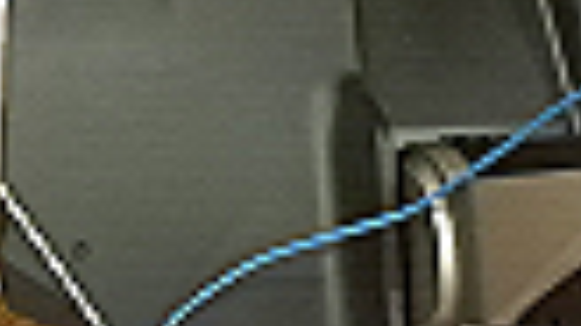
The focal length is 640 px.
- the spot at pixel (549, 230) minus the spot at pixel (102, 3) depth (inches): -4.6
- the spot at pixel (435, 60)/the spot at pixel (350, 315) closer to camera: spot at pixel (350, 315)
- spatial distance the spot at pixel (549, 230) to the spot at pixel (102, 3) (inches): 11.7
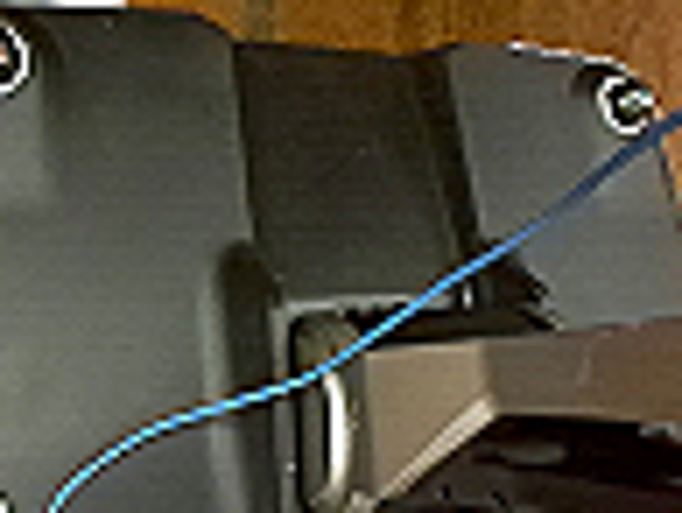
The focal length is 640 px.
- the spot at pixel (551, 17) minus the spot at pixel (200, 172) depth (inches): 23.1
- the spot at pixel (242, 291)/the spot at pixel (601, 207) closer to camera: spot at pixel (242, 291)
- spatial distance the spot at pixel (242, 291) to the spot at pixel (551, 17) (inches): 31.7
